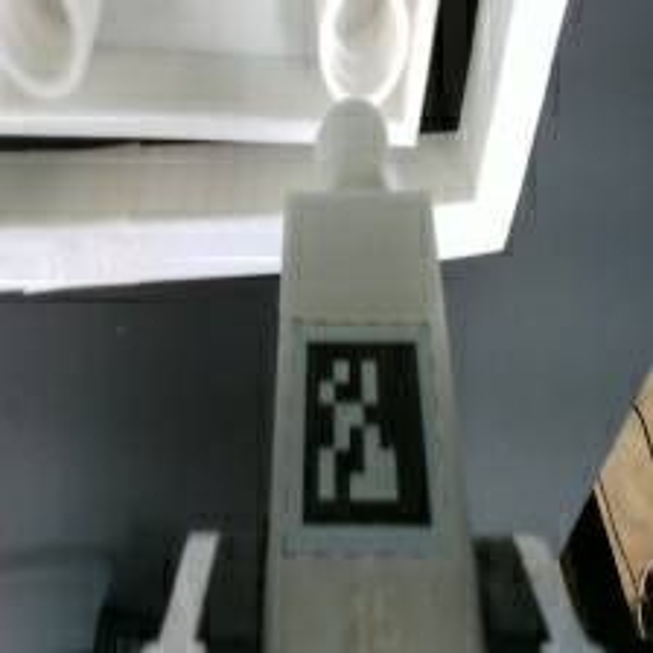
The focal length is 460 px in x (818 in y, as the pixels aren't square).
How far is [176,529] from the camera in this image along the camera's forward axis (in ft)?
1.206

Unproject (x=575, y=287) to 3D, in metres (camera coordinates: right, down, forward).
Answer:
(0.149, -0.012, 0.282)

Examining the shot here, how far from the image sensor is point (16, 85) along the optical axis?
0.171 meters

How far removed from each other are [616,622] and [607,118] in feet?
2.514

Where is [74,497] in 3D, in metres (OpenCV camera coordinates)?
(-0.186, 0.072, 0.335)

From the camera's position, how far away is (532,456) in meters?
0.363

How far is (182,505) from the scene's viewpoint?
0.353 meters

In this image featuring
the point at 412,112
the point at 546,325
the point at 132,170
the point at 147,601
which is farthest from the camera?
the point at 147,601

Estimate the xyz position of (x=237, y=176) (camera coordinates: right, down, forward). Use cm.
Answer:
(-4.2, -3.7, 20.6)

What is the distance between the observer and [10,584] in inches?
15.04

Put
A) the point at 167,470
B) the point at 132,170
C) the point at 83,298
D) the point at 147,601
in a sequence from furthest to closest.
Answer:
the point at 147,601 → the point at 167,470 → the point at 83,298 → the point at 132,170

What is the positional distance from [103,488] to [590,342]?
0.343 meters

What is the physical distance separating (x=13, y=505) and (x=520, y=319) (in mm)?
360

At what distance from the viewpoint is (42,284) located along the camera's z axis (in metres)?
0.207

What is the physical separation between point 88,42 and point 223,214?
0.200 ft

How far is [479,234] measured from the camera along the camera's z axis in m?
0.216

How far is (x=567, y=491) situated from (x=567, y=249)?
0.569ft

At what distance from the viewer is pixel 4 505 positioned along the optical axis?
1.088 feet

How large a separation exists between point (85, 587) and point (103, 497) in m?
0.091

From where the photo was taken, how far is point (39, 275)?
0.205 metres

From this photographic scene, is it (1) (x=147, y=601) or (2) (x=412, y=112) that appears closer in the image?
(2) (x=412, y=112)

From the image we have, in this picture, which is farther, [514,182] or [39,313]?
[39,313]

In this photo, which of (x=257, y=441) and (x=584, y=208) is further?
(x=257, y=441)
